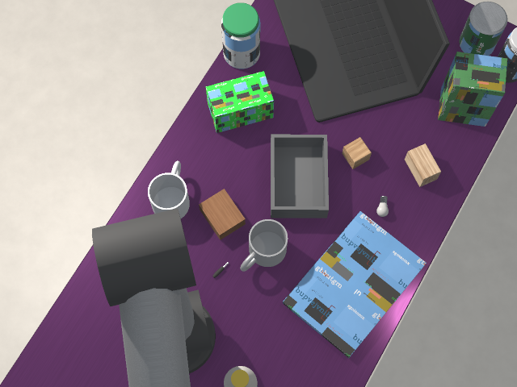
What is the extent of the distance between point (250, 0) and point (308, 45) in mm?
1173

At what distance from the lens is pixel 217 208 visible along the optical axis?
1.804 meters

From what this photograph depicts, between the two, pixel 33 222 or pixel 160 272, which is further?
pixel 33 222

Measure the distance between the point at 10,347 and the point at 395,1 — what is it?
1505 millimetres

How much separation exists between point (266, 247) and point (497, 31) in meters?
0.616

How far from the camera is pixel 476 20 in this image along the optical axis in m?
1.851

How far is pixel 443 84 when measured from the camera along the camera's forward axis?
188.9 cm

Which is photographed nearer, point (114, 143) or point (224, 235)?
point (224, 235)

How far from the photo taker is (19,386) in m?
1.728

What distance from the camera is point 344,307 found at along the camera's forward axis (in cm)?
176.0

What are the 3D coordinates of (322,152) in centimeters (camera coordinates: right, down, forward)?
(12.6, -8.0, 186.3)

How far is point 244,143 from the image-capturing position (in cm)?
188.4

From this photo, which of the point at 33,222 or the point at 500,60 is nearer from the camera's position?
the point at 500,60

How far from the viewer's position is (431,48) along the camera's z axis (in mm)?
1788

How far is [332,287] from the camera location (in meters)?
1.772

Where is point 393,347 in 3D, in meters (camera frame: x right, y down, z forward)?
(0.385, 0.438, 2.698)

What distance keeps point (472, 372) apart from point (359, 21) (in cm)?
119.0
